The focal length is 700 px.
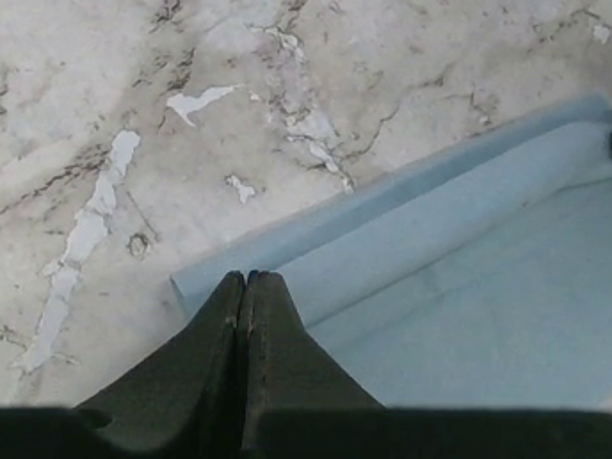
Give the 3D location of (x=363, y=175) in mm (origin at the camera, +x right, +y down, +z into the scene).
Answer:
(16, -15, 192)

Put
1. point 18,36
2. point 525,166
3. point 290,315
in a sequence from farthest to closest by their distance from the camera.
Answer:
point 525,166
point 18,36
point 290,315

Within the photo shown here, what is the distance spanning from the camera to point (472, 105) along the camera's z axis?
0.203 m

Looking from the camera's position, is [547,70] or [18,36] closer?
[18,36]

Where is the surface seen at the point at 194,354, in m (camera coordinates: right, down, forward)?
(-0.015, 0.017, 0.097)

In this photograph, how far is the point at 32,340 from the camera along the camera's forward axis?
0.540 feet

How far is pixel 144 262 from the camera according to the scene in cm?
17.4

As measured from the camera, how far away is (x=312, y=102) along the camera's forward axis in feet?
0.623

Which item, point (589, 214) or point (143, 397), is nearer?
point (143, 397)

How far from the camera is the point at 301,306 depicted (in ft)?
0.571

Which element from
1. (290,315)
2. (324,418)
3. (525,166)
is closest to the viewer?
(324,418)

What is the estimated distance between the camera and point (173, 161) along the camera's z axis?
178 mm

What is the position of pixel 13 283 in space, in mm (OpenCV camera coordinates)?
(-70, 13, 165)

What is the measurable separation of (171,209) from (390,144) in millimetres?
63

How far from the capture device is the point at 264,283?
0.134 meters

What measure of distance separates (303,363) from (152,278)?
3.49 inches

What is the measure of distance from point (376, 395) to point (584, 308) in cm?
6.8

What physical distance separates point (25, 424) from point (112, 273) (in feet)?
0.468

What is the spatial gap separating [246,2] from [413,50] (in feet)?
0.164

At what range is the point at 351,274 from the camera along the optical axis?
0.586 ft

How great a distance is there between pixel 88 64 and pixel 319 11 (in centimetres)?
6.5

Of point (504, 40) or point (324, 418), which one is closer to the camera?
point (324, 418)

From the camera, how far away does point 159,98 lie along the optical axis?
17.9 cm
